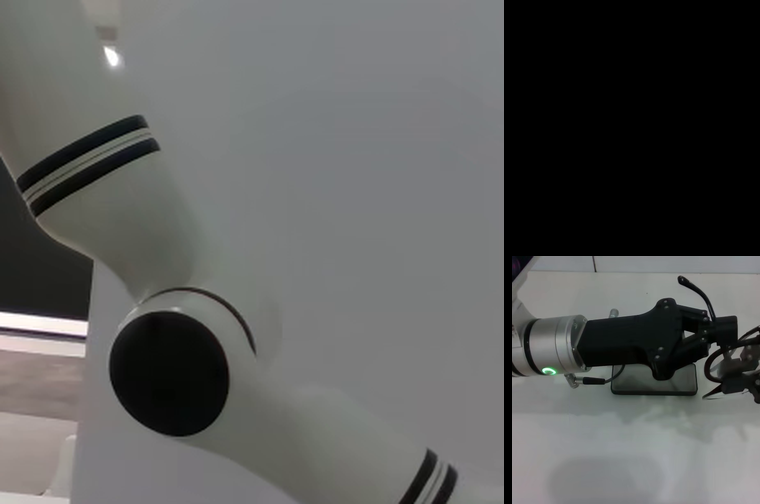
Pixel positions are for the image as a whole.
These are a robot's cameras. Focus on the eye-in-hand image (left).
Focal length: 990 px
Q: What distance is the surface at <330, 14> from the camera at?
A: 709 mm.
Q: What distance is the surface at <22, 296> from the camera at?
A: 3815 mm.
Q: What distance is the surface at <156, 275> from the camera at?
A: 467 mm.
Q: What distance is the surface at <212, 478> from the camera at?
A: 721 mm.
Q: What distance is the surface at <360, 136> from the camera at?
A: 707 mm.
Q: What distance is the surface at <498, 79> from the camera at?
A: 697 mm.
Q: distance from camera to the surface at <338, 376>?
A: 712 mm.
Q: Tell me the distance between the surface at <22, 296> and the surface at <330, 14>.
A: 3263 mm.
